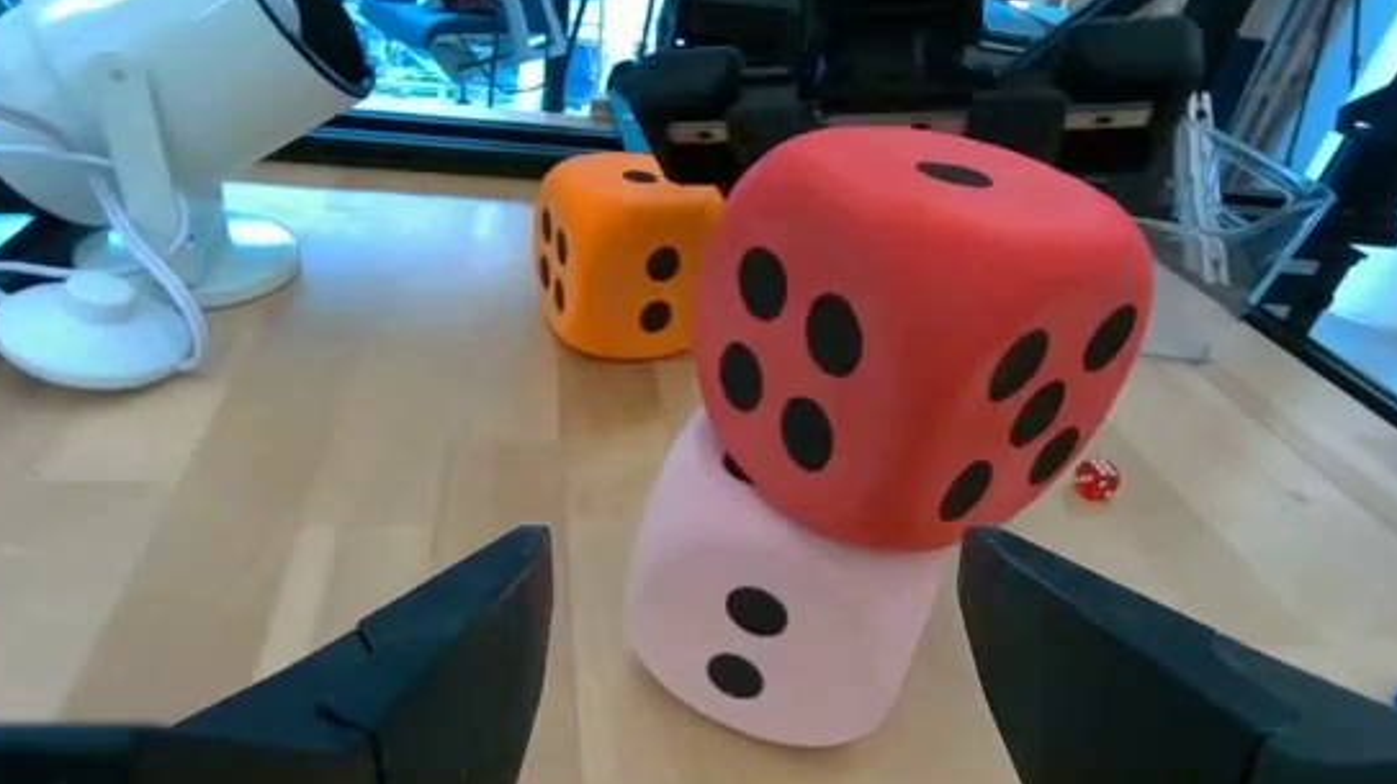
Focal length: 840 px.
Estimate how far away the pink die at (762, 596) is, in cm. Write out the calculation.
Real size ≈ 8.1 cm
Opposite edges: (641, 529), (904, 675)
Size in pixels = √((904 − 641)² + (675 − 529)²) = 301 px
Depth = focal length × real size ÷ size in pixels = 840 × 8.1 ÷ 301 = 22.6 cm
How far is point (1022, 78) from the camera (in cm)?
29.8
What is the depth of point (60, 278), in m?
0.40
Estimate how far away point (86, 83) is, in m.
0.35
